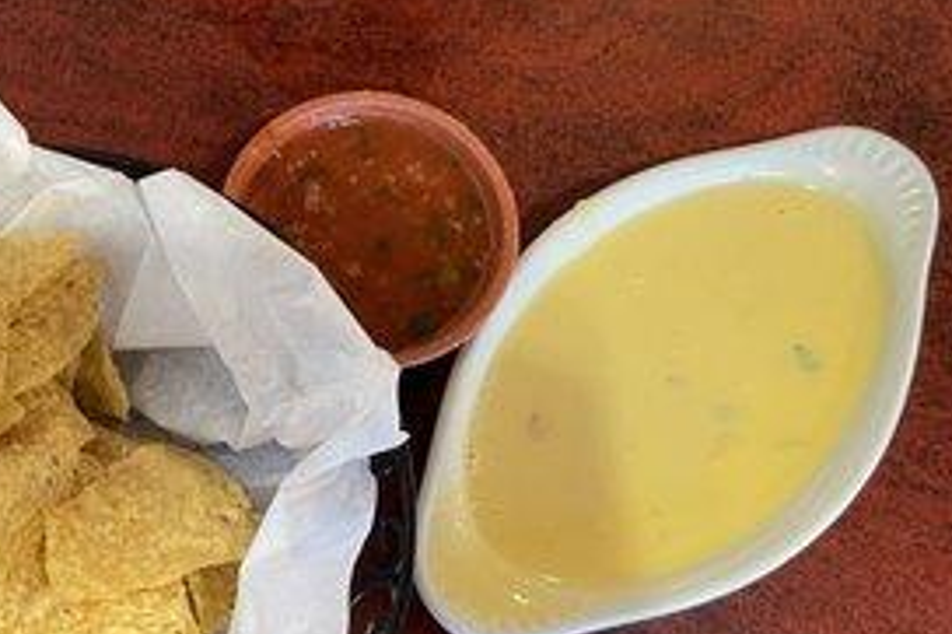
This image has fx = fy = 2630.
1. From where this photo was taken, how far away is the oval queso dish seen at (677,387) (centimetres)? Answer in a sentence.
From the viewpoint of this photo, the oval queso dish seen at (677,387) is 79 cm away.
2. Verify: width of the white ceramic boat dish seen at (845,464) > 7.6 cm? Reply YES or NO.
YES
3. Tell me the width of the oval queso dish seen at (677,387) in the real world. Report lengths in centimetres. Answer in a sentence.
The real-world width of the oval queso dish seen at (677,387) is close to 12 cm.
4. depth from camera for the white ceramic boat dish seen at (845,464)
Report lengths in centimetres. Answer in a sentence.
The white ceramic boat dish seen at (845,464) has a depth from the camera of 77 cm.
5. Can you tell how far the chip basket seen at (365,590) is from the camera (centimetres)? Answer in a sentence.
From where the picture was taken, the chip basket seen at (365,590) is about 75 cm away.
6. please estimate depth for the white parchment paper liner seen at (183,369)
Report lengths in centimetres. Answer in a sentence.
The distance from the camera to the white parchment paper liner seen at (183,369) is 77 cm.
